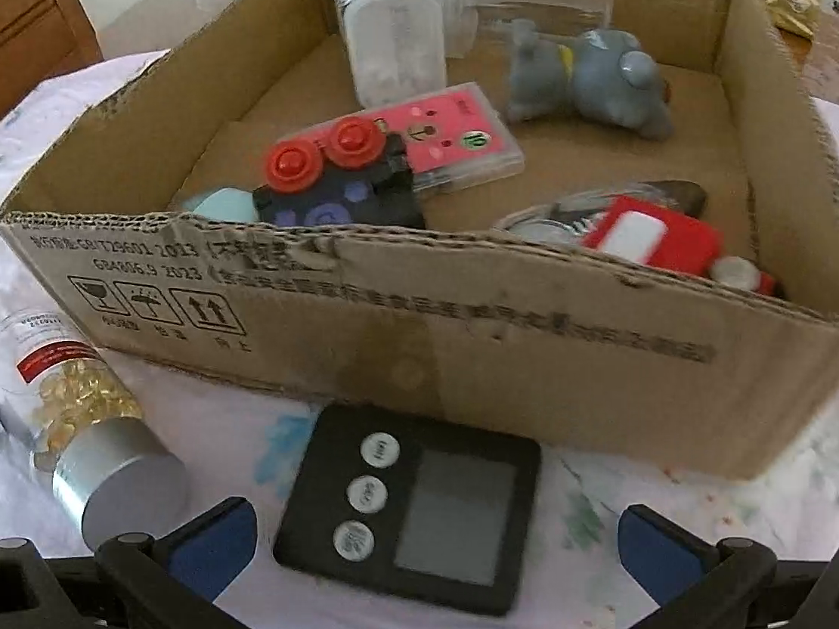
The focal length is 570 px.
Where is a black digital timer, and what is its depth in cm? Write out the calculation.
Location: (410, 506)
Opposite edges: (295, 480), (527, 531)
Size in pixels = √((527 - 295)² + (531 - 480)²) = 238 px
Real size ≈ 6.7 cm
Distance from the camera = focal length · real size / size in pixels = 570 · 6.7 / 238 = 16.0 cm
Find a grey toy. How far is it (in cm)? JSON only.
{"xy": [602, 77], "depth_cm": 19.6}
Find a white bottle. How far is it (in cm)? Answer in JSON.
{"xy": [388, 12], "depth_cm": 19.4}
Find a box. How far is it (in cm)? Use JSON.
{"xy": [464, 323], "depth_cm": 11.9}
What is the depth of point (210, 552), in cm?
10.4
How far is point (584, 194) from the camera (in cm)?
17.9
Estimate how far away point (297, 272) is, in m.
0.119
